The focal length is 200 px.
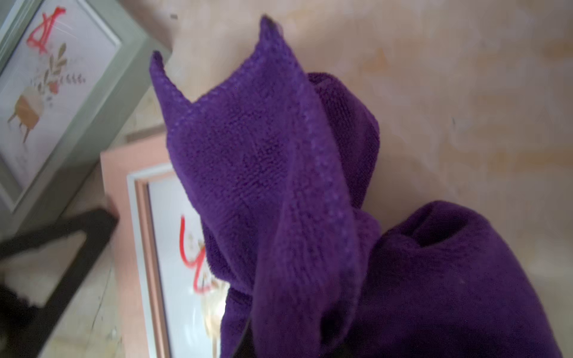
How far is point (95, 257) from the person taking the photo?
0.411 feet

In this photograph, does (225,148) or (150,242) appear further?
(150,242)

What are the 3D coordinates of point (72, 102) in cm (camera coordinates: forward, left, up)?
(16.9, 18.1, 5.9)

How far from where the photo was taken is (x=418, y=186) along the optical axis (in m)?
0.11

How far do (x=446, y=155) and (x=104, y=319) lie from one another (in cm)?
26.6

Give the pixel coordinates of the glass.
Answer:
[173, 235]

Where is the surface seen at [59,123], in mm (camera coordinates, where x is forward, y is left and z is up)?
(171, 194, 42)

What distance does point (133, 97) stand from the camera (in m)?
0.15

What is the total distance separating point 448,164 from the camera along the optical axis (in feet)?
0.36

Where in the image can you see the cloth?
[263,170]

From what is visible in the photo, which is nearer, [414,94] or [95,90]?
[414,94]

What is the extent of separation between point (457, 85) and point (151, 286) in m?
0.23

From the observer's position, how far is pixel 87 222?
126 millimetres

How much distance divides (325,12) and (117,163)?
177 millimetres

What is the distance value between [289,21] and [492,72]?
0.12 meters

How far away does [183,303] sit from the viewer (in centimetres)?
14.1

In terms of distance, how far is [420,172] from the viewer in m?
0.11

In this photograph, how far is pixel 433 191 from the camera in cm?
11.2

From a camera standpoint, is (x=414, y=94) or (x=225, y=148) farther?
(x=414, y=94)
